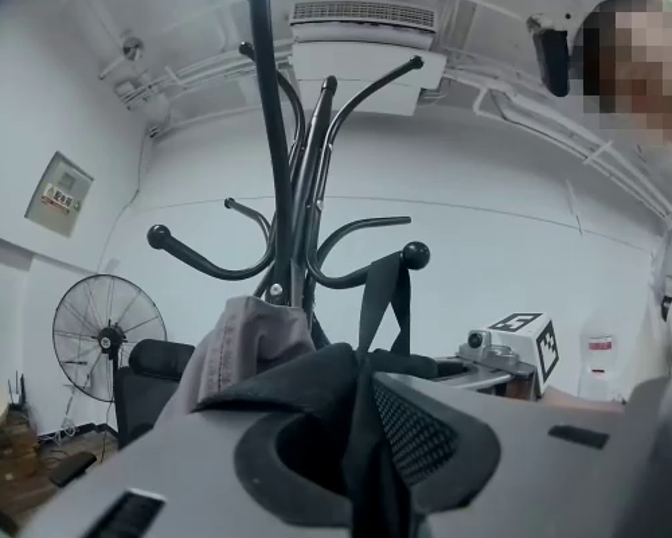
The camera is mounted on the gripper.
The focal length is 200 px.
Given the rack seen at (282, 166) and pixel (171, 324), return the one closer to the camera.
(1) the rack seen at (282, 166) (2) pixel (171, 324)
1
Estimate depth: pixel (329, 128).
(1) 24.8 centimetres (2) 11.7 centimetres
1
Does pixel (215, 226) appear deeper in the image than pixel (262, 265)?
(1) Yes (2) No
1
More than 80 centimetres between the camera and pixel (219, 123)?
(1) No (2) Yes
2
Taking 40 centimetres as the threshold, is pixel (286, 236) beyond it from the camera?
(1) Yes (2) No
2
